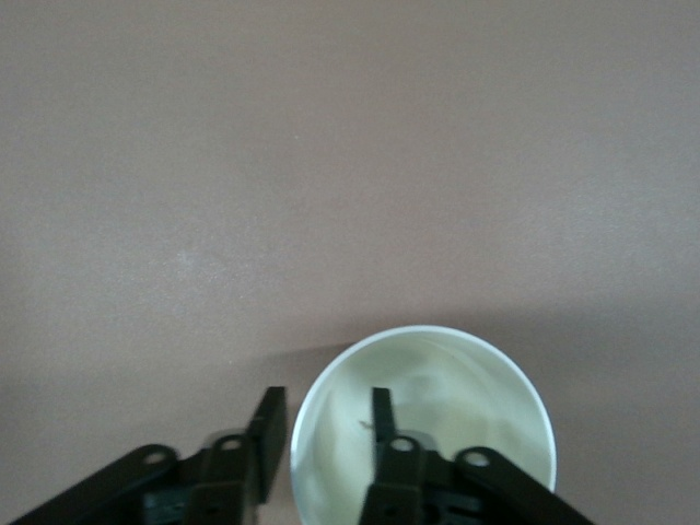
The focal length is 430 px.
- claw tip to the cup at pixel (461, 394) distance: 6.1 centimetres
